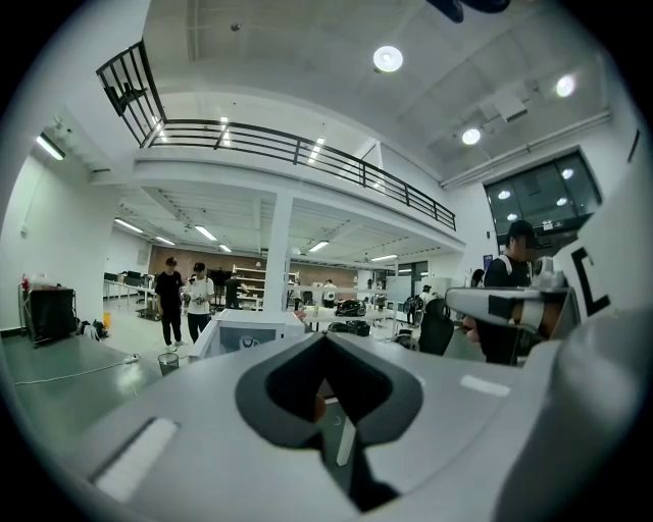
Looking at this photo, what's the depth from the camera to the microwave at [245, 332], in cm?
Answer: about 67.2 centimetres
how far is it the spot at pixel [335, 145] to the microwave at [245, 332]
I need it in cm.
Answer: about 576.8 centimetres
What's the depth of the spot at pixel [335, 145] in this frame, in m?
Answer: about 4.475 metres
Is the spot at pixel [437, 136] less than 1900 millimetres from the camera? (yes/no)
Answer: no
